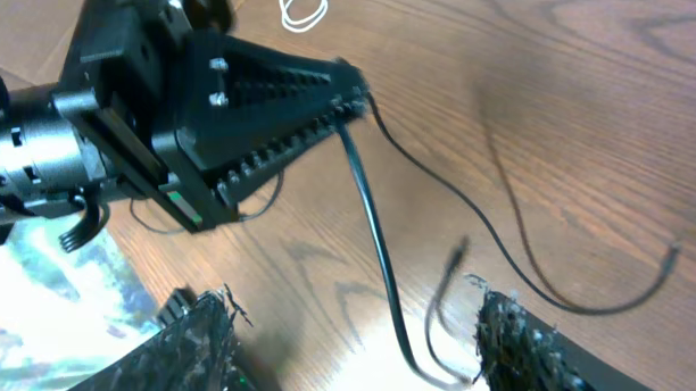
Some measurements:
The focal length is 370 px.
**Question:** Distance between the point at (250, 240) and the point at (256, 316) please
[centimeters] Leave out the unit.
**Answer:** 11.8

**Question:** In this picture, how far from the camera is the point at (55, 117)? [centimeters] Leave out the unit.
**Answer:** 14.2

**Question:** need distance the point at (513, 198) to the point at (539, 340)
[centimeters] Leave out the unit.
**Answer:** 39.6

